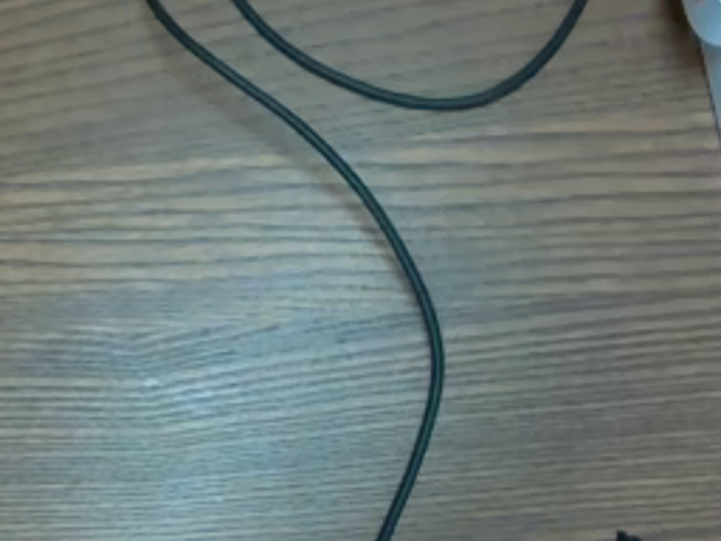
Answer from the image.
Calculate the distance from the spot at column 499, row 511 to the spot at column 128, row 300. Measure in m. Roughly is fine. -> Roughly 0.17 m.
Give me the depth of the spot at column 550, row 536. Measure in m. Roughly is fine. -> Roughly 0.37 m.
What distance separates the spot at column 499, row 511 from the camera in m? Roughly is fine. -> Roughly 0.37 m.
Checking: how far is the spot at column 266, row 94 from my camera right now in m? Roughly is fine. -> Roughly 0.40 m.
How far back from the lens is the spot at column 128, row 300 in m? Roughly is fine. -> Roughly 0.37 m.
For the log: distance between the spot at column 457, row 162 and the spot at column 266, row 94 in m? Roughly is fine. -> Roughly 0.08 m.
